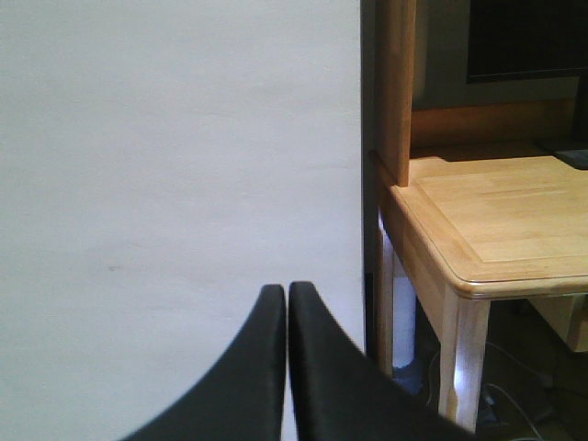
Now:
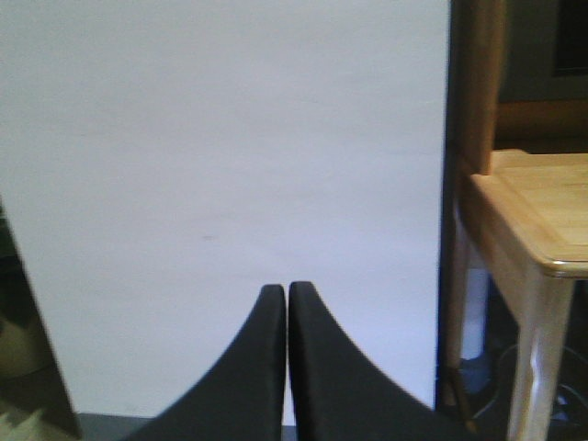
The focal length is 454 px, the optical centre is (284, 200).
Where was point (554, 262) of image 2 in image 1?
[469, 283]
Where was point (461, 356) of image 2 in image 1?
[393, 365]
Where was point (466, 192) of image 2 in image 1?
[387, 203]
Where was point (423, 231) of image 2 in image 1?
[345, 247]
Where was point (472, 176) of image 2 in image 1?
[391, 188]
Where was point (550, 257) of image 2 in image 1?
[465, 279]
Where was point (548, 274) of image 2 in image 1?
[463, 296]
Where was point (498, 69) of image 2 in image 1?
[411, 77]
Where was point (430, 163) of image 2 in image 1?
[349, 175]
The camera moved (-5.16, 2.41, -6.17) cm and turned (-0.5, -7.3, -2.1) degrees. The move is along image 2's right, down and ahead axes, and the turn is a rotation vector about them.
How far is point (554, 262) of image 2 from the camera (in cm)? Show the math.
Same point in image 1: (469, 283)
Lens distortion: small
Corrected for the turn = (469, 283) rotated by (0.5, 7.3, 2.1) degrees = (537, 292)
Shift in y = 292 - 262 = 30 px
Pixels from centre = 292 - 200 = 92 px
Depth = (focal length × move down - pixels from centre × move ahead) / shift = (454 × 2.41 - 92 × (-6.17)) / 30 = (1094.14 - (-567.64)) / 30 = 1661.78 / 30 = 55.4 cm
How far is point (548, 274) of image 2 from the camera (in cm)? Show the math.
Same point in image 1: (463, 296)
Lens distortion: small
Corrected for the turn = (463, 296) rotated by (0.5, 7.3, 2.1) degrees = (529, 306)
Shift in y = 306 - 274 = 32 px
Pixels from centre = 306 - 200 = 106 px
Depth = (focal length × move down - pixels from centre × move ahead) / shift = (454 × 2.41 - 106 × (-6.17)) / 32 = (1094.14 - (-654.02)) / 32 = 1748.16 / 32 = 54.6 cm
